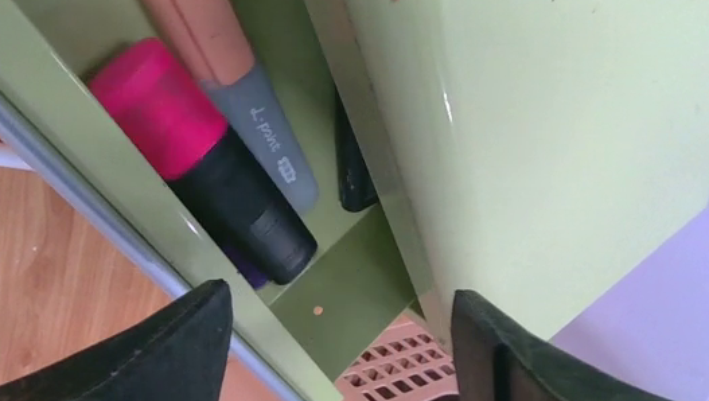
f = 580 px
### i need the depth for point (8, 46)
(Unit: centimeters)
10.2 centimeters.

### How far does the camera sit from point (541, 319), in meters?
0.224 meters.

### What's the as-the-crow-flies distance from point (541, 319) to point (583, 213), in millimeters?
52 millimeters.

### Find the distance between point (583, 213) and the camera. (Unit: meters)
0.194 meters.

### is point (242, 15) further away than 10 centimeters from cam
Yep.

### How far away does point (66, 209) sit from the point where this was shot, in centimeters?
27.0 centimeters.

